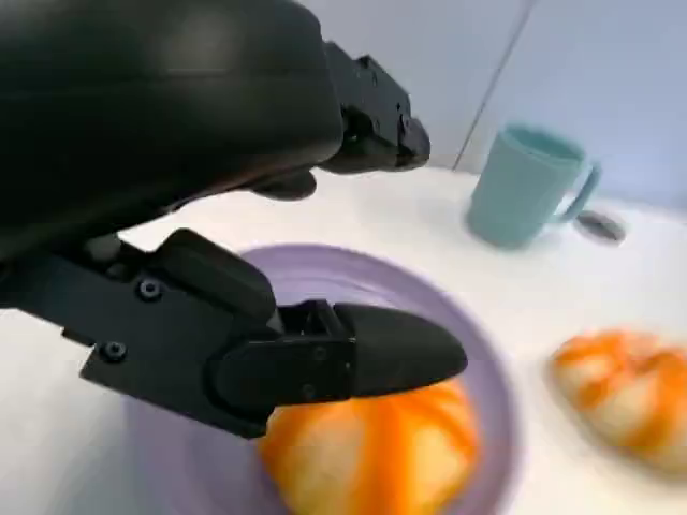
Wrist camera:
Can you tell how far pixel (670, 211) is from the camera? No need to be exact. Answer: Approximately 49 centimeters
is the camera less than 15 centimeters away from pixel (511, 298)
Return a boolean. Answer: False
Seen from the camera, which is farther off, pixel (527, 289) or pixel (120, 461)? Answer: Pixel (527, 289)
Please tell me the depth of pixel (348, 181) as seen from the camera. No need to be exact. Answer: Approximately 40 centimeters
